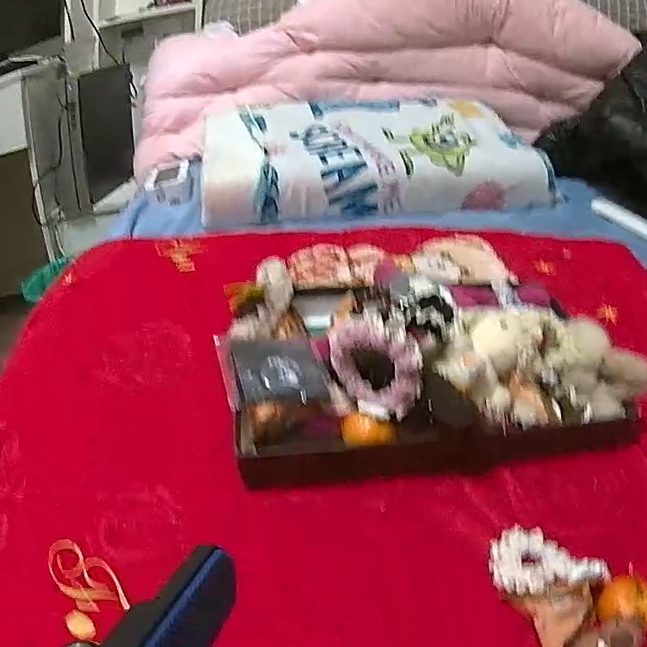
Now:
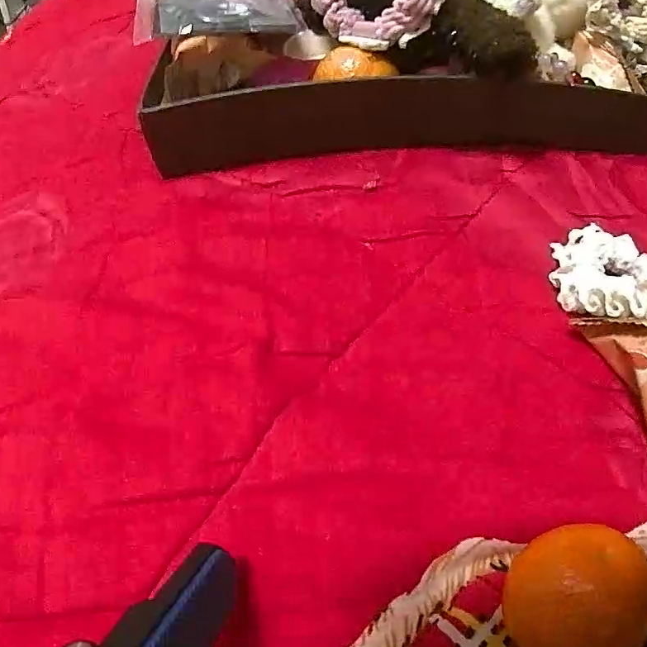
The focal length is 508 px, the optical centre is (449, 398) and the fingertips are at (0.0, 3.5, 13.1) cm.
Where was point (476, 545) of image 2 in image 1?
out of view
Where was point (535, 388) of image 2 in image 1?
[479, 630]
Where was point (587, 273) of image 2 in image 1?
[509, 564]
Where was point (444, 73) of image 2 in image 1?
[425, 436]
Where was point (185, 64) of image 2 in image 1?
[264, 424]
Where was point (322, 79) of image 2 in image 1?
[350, 442]
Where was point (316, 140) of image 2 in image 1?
[347, 475]
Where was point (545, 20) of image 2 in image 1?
[490, 373]
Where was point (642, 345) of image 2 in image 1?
[535, 607]
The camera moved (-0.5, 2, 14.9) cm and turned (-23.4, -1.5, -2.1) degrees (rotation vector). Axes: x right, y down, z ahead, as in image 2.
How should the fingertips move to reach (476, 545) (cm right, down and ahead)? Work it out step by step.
Same point in image 1: out of view, so can't triangulate
Depth by eye ≈ 12.8 cm
Right of the camera = (x − centre x) × depth / focal length = (476 − 449) × 12.8 / 508 = 0.7 cm
Down from the camera = (y − centre y) × depth / focal length = (545 − 398) × 12.8 / 508 = 3.7 cm
Offset = (right, down, depth) − fingertips = (0.7, 3.7, 12.8) − (0.0, 3.5, 13.1) = (0.7, 0.2, -0.3) cm
Would the fingertips close on that exact spot? yes
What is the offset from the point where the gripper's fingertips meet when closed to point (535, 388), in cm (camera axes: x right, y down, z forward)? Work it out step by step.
Same point in image 1: (479, 630)
Lens distortion: significant, but it mostly cancels in the depth
Without the rotation = (479, 630) rotated by (23.4, 1.5, 2.1) degrees = (485, 409)
Parallax in x = 485 − 535 = -50 px
Pixels from centre = 485 − 449 = 36 px
Depth = (focal length × move right − pixels from centre × move ahead) / parallax = (508 × (-0.5) − 36 × 14.9) / (-50) = (-254 − 536.4) / (-50) = -790.4 / (-50) = 15.8 cm
Right of the camera = (x − centre x) × depth / focal length = (535 − 449) × 15.8 / 508 = 2.7 cm
Down from the camera = (y − centre y) × depth / focal length = (388 − 398) × 15.8 / 508 = -0.3 cm
Offset = (right, down, depth) − fingertips = (2.7, -0.3, 15.8) − (0.0, 3.5, 13.1) = (2.7, -3.8, 2.7) cm
Would the fingertips close on that exact spot? no
